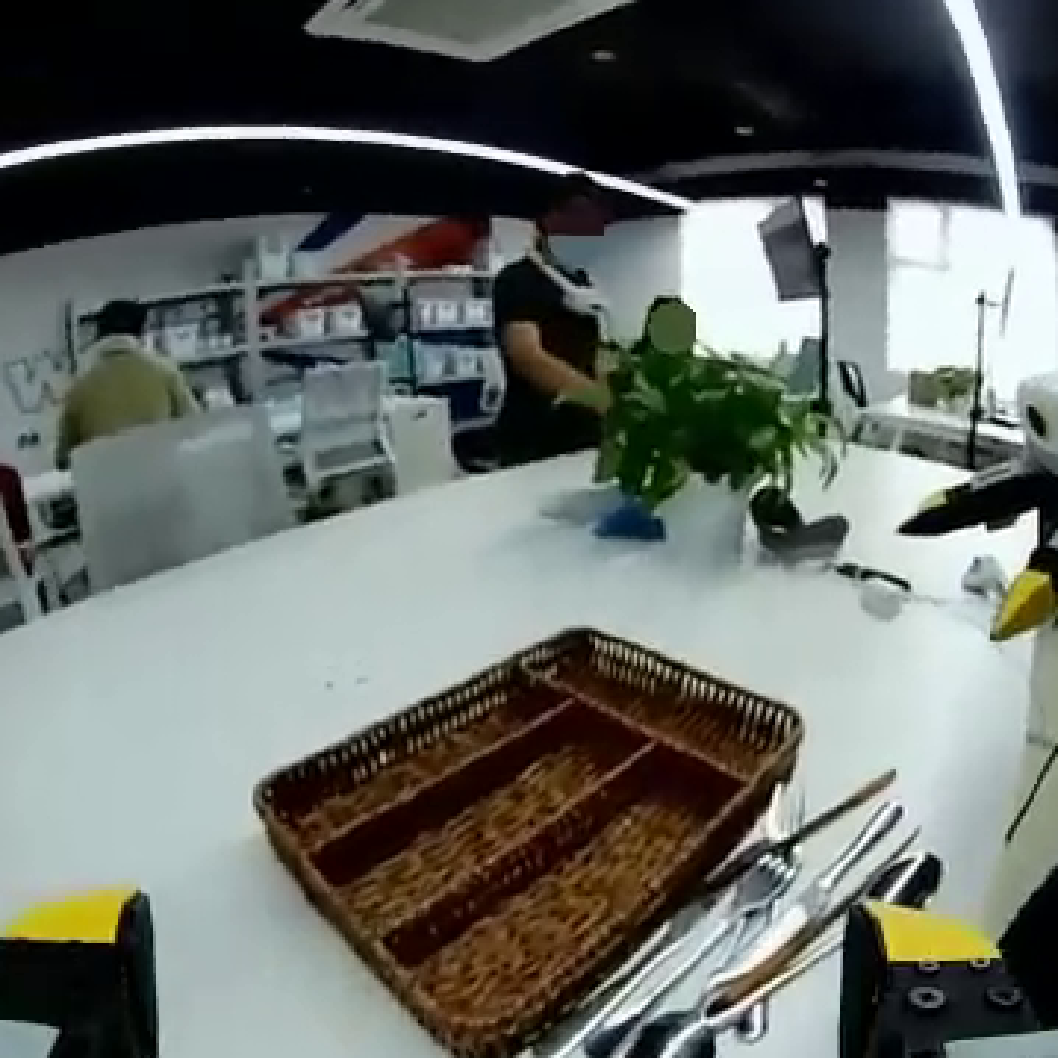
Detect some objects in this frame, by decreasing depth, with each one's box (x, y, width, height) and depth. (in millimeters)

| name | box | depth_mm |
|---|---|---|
| white office chair | [386, 395, 74, 100] | 3192 |
| green potted plant | [931, 365, 44, 45] | 3004 |
| white office chair | [298, 360, 94, 138] | 2858 |
| white office chair | [71, 404, 224, 188] | 1118 |
| green potted plant | [598, 298, 245, 262] | 802 |
| metal fork | [731, 787, 76, 256] | 416 |
| table knife | [707, 802, 198, 212] | 332 |

